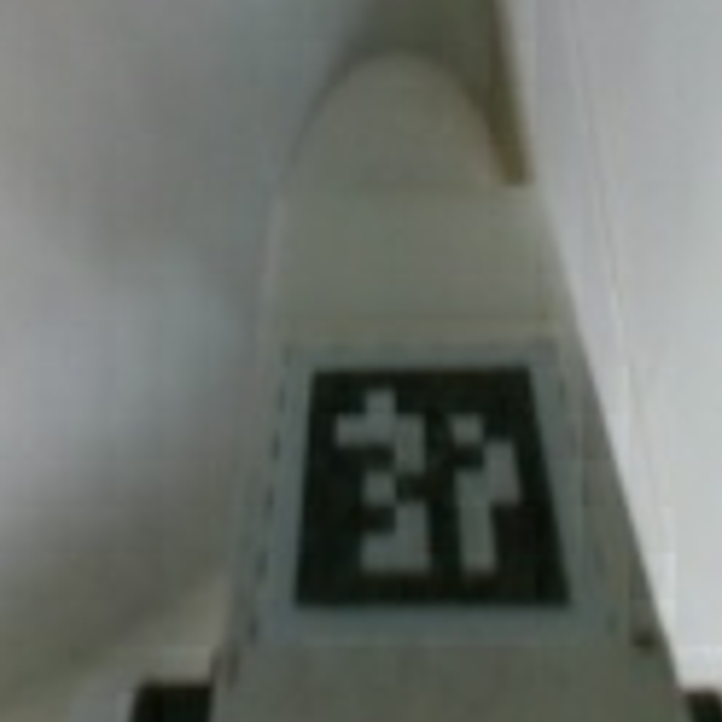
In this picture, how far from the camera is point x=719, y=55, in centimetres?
Close to 10.3 cm.
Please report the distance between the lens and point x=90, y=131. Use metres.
0.130 m.
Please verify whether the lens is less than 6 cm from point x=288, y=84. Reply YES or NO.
NO
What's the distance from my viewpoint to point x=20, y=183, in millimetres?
I'd estimate 131 mm.
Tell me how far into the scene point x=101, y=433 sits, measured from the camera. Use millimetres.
142 mm.
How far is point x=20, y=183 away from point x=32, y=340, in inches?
Close to 0.6 in.
